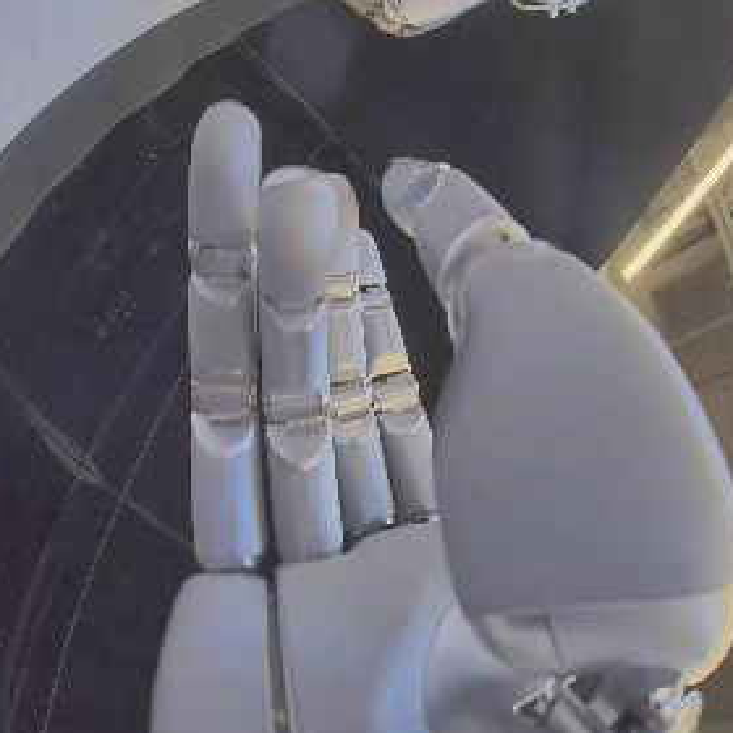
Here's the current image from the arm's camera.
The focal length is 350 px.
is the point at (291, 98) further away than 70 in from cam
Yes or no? No.
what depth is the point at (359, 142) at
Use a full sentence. The point at (359, 142) is at a depth of 33.8 in.
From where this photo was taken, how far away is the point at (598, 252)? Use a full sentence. The z-distance from the camera to the point at (598, 252) is 37.5 in.
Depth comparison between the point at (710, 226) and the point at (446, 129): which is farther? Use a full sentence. For the point at (710, 226) versus the point at (446, 129), the deeper object is the point at (710, 226).
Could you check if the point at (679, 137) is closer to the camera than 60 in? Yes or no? Yes.
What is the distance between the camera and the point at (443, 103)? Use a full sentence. By my estimate, the point at (443, 103) is 29.5 in from the camera.
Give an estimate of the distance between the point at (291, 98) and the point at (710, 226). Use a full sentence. Measured point to point, the point at (291, 98) and the point at (710, 226) are 115.4 in apart.
